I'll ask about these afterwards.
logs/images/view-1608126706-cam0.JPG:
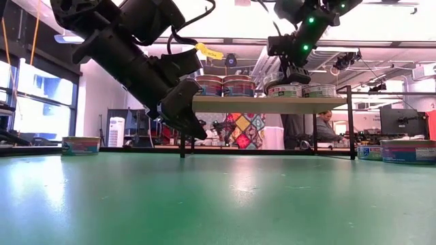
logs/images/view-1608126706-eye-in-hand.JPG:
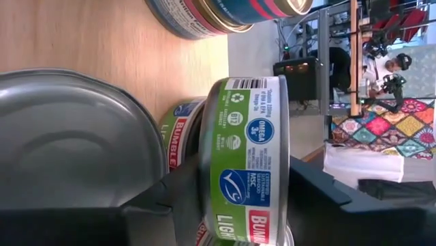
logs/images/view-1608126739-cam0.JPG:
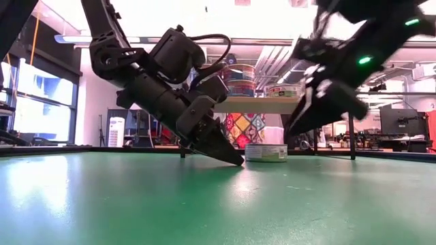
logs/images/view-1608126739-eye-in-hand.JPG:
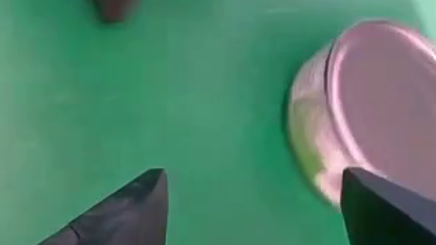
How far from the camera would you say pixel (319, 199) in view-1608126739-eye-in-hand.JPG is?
Depth: 8.0 inches.
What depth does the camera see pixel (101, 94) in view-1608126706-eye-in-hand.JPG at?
Its depth is about 4.4 inches.
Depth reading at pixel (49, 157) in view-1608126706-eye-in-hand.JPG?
I'd say 3.8 inches.
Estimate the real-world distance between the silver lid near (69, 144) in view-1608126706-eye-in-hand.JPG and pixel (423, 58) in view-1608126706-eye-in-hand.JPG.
Roughly 183.6 inches.
